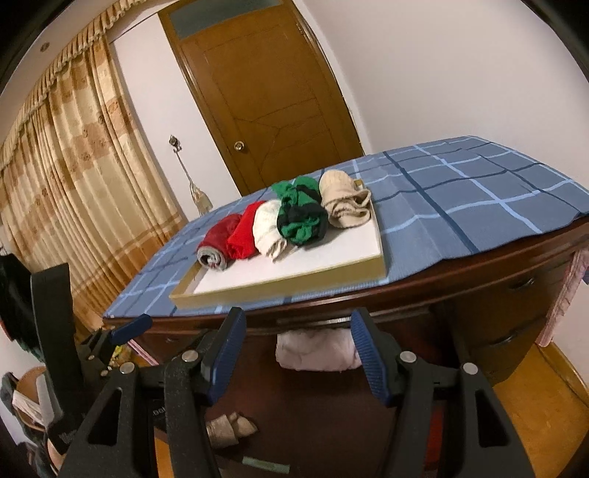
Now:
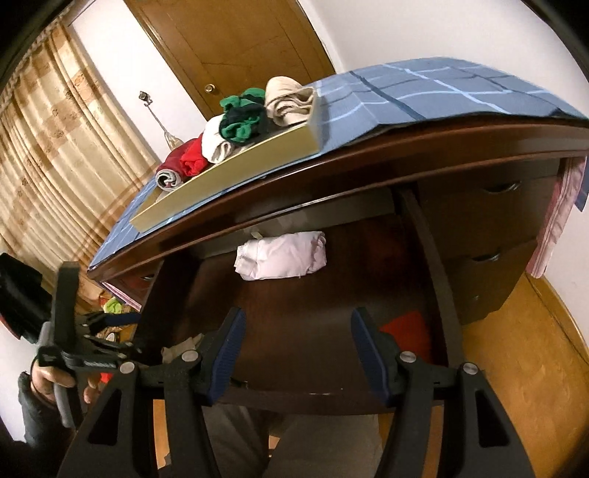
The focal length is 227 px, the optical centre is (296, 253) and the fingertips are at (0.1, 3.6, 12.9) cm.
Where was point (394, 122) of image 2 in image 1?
[454, 256]
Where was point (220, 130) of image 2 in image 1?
[279, 227]
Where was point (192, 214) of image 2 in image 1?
[247, 313]
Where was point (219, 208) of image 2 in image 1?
[278, 313]
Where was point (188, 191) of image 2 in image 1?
[247, 291]
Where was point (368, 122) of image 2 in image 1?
[430, 251]
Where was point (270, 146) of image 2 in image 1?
[343, 269]
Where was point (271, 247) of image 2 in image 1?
[313, 341]
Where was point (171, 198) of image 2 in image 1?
[225, 292]
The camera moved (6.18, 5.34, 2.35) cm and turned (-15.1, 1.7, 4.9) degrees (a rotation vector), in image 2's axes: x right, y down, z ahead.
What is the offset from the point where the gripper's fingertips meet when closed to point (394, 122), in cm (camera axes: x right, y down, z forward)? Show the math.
Same point in image 1: (454, 256)
Lens distortion: too large to triangulate
Estimated depth ≈ 16.0 cm
Right of the camera ≈ 8.5 cm
Down from the camera ≈ -11.4 cm
From the fingertips = (right, down, depth) − fingertips = (8.5, -11.4, 16.0) − (0.1, 3.6, 12.9) = (8.4, -15.0, 3.1) cm
Would closing now pinch that exact spot? no
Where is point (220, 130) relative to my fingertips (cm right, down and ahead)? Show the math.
Same point in image 1: (279, 227)
Lens distortion: too large to triangulate
Estimated depth ≈ 25.4 cm
Right of the camera ≈ -10.0 cm
Down from the camera ≈ -16.1 cm
From the fingertips = (right, down, depth) − fingertips = (-10.0, -16.1, 25.4) − (0.1, 3.6, 12.9) = (-10.1, -19.7, 12.5) cm
Would closing now pinch that exact spot? no
